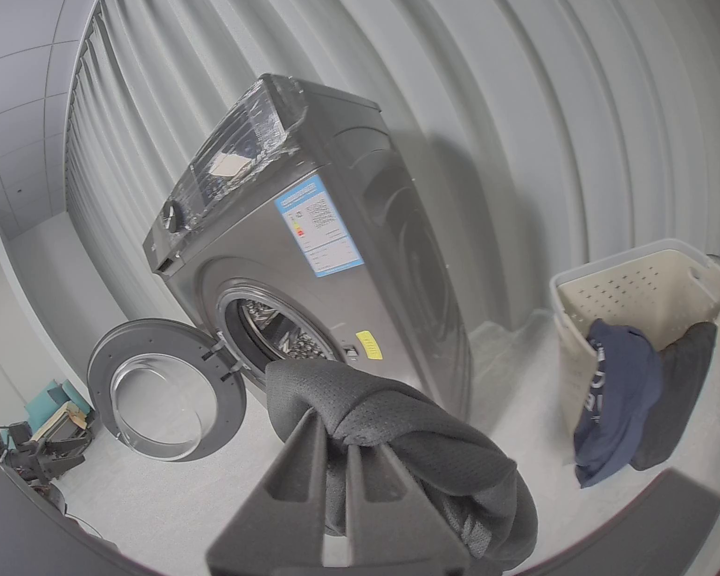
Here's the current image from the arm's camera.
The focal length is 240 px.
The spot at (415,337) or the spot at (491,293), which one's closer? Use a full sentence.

Weighing the spot at (491,293) against the spot at (415,337) for camera distance, the nearer is the spot at (415,337).

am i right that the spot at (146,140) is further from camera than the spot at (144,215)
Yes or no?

no

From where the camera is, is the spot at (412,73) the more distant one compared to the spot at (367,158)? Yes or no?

yes

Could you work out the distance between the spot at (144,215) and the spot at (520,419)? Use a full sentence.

The estimated distance from the spot at (520,419) to the spot at (144,215) is 86 inches.

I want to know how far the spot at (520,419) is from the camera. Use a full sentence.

Measured from the camera, the spot at (520,419) is 22 inches away.

